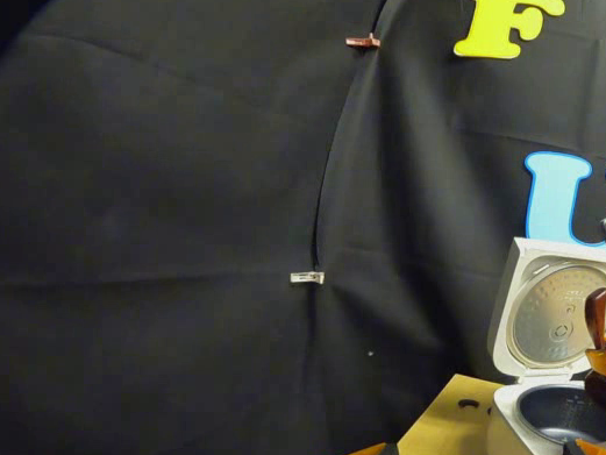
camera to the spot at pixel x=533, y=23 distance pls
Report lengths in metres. 0.761 m.
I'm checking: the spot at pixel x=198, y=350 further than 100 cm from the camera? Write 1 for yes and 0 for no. 0
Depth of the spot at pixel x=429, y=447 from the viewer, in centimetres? 51.9 cm.
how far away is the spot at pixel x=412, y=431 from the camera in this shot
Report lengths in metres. 0.578 m.
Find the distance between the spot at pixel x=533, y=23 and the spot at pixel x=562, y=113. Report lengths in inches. 13.5 in.
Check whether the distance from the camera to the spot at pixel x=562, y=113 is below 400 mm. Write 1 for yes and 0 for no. 0
